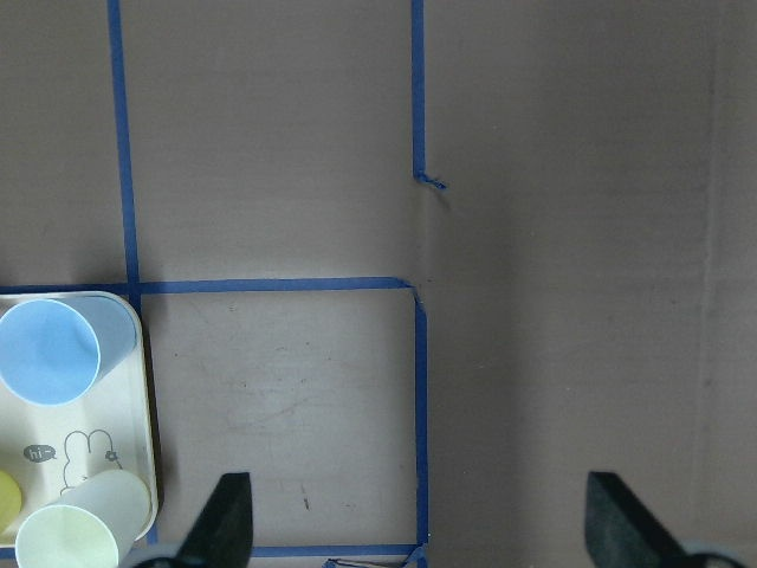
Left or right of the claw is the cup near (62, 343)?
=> left
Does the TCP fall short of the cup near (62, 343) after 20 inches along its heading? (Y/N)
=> N
